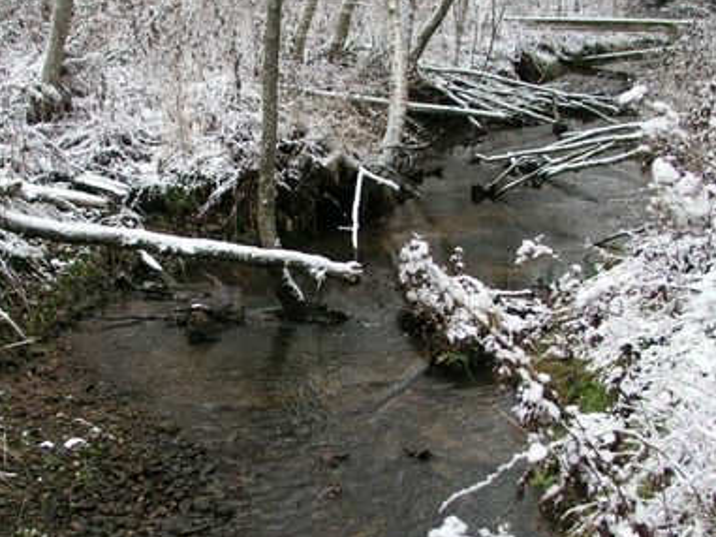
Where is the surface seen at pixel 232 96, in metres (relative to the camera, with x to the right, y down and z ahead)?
(-1.46, -1.97, 9.27)

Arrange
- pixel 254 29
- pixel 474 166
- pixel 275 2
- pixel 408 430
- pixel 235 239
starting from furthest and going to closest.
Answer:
pixel 474 166 → pixel 254 29 → pixel 235 239 → pixel 275 2 → pixel 408 430

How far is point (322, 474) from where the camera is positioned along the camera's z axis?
5131 millimetres

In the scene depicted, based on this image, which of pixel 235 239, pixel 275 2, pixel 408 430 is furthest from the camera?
pixel 235 239

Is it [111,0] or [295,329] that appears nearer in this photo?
[295,329]

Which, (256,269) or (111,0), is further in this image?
(111,0)

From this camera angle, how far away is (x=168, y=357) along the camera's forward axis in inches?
254

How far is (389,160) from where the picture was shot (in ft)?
33.3

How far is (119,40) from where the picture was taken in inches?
404

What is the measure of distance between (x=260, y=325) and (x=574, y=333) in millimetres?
2801

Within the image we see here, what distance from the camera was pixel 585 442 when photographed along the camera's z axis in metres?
2.40

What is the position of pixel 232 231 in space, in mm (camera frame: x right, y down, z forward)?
(-1348, -383, 8437)

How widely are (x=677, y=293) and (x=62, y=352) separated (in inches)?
179

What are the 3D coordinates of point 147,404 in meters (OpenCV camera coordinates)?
(-1.56, 1.01, 5.69)

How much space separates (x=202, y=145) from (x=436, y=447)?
15.9 feet

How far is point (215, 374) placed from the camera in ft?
20.6

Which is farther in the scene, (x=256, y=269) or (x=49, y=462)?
(x=256, y=269)

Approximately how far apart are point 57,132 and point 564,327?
19.4ft

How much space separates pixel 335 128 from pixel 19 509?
6.63 m

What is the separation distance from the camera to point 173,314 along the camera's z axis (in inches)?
284

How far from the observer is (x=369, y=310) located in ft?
25.4

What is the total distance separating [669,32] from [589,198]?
40.0ft

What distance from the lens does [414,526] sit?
4.63m
